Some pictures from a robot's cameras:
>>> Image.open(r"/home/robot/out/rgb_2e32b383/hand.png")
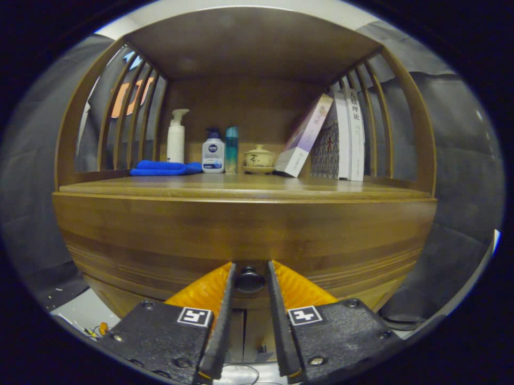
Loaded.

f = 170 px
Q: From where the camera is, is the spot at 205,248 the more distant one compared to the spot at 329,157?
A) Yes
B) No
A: B
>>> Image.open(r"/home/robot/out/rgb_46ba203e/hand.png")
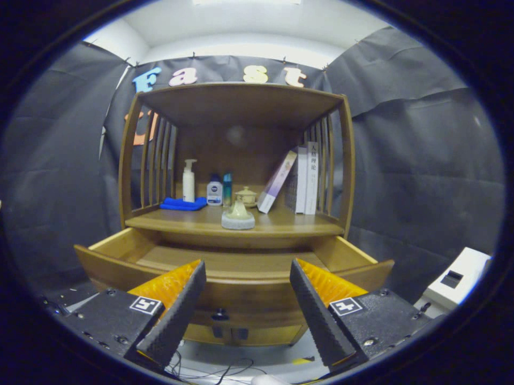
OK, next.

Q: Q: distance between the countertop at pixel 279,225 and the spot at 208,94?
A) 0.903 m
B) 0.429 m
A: B
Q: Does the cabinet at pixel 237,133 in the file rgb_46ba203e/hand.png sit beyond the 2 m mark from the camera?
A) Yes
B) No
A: B
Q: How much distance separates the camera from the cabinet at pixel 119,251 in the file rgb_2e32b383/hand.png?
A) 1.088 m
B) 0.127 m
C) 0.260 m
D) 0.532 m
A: B
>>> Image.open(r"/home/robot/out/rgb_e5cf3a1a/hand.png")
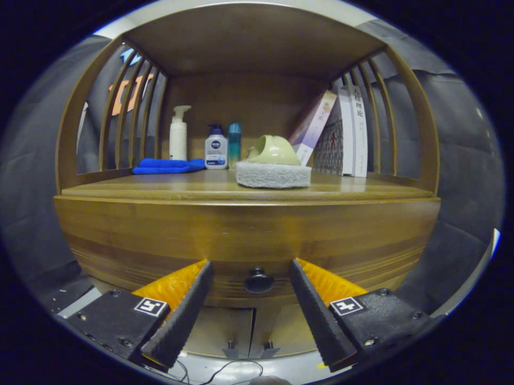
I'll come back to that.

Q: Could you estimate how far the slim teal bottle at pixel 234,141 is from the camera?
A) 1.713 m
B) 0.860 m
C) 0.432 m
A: C
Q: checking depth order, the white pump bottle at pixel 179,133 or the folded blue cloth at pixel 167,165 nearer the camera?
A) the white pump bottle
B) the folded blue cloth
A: B
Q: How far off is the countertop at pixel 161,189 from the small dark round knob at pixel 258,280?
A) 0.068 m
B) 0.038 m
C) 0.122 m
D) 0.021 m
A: C
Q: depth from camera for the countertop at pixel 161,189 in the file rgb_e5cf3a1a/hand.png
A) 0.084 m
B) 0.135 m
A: B
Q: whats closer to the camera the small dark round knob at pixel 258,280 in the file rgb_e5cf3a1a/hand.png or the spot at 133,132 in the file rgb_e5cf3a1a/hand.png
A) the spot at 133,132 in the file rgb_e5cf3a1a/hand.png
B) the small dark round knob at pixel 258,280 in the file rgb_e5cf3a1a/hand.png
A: B
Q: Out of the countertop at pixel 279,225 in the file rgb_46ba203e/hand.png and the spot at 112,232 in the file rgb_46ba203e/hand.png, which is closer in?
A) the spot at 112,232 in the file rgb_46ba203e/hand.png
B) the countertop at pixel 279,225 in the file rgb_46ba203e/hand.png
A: B
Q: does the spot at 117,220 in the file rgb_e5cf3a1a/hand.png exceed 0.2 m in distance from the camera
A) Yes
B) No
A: B
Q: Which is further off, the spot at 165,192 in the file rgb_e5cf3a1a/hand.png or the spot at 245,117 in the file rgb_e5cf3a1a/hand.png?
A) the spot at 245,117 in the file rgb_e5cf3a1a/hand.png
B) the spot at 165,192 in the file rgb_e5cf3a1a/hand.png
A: A
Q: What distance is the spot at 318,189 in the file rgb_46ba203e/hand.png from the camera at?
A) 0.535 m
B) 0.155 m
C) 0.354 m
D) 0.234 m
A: A
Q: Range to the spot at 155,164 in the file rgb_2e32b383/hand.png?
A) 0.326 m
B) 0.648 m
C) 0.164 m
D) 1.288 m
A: A
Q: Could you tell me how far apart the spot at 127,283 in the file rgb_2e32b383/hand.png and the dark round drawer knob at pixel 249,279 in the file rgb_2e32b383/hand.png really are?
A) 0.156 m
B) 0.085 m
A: A
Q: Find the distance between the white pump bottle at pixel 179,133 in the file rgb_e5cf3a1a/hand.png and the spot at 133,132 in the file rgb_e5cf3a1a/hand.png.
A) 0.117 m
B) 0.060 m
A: A
